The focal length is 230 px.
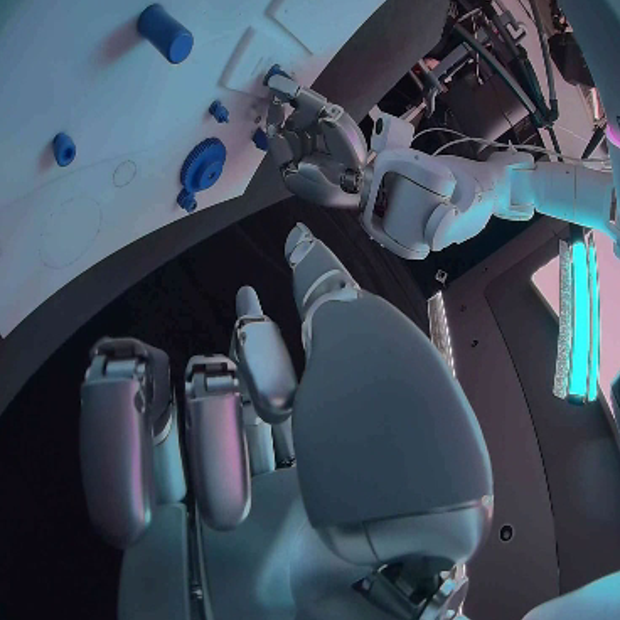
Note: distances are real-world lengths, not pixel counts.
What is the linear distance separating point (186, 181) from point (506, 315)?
100.11 inches

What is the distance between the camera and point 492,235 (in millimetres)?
2367

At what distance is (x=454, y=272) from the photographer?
2667 millimetres

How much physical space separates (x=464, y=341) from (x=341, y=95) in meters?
2.284

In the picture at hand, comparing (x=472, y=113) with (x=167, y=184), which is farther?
(x=472, y=113)

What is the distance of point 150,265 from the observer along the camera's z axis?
0.305 metres

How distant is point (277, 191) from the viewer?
58.7 cm

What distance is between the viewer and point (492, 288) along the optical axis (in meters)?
2.070

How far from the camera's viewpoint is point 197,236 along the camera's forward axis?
0.395 m

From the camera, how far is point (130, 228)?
205 millimetres

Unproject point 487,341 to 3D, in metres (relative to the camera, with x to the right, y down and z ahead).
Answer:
(1.685, 0.205, 1.754)

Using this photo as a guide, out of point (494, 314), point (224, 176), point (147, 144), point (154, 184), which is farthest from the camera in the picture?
point (494, 314)

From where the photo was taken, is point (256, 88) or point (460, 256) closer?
point (256, 88)

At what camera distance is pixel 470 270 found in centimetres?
256.9

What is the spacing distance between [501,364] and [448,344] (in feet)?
2.180

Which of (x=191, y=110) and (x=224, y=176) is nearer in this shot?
(x=191, y=110)

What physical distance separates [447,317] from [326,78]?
2678mm

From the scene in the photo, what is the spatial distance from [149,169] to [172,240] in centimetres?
15.9

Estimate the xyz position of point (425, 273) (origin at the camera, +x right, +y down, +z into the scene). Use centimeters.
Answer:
(151.8, -40.1, 276.6)

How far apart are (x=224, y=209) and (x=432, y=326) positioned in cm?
271.6

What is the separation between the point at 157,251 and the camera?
299 mm

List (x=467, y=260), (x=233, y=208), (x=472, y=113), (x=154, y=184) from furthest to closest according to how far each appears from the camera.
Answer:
(x=467, y=260) → (x=472, y=113) → (x=233, y=208) → (x=154, y=184)

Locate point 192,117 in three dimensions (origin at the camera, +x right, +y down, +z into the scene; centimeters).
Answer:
(-11.2, -15.1, 17.5)
